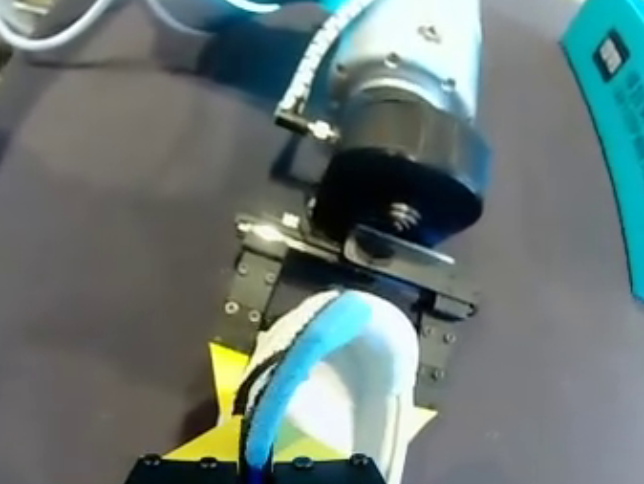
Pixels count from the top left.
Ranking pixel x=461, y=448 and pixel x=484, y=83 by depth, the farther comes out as pixel x=484, y=83.
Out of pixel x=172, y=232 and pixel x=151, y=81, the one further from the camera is pixel x=151, y=81.
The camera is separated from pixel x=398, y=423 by 5.5 inches.
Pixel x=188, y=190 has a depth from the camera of 10.4 inches.
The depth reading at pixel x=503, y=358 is 10.0 inches.
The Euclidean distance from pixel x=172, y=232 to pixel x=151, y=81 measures 5.8 inches.
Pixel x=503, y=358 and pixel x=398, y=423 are 5.9 inches apart.
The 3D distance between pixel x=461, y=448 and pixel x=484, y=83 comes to 13.0 inches.
